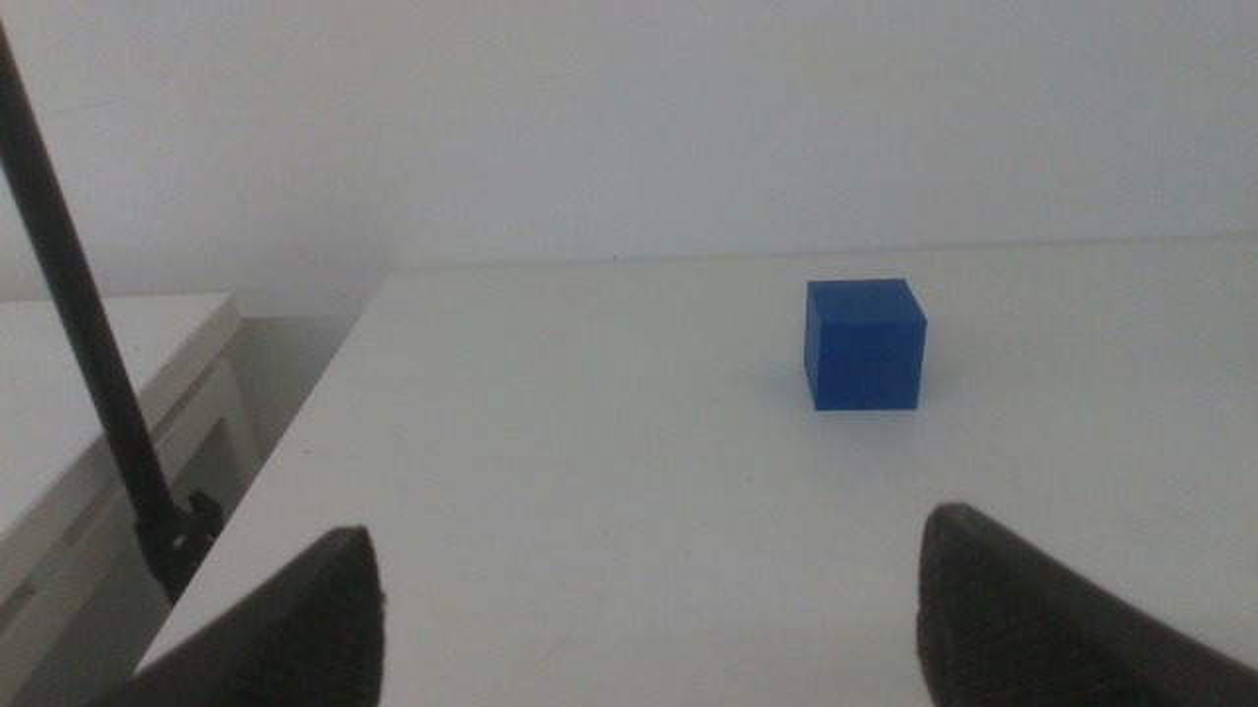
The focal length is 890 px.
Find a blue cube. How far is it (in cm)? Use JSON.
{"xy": [863, 342], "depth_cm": 44.3}
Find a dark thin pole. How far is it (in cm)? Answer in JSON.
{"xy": [89, 336], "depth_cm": 41.9}
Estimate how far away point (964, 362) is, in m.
0.498
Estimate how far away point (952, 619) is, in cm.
10.8
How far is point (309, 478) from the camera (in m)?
0.439
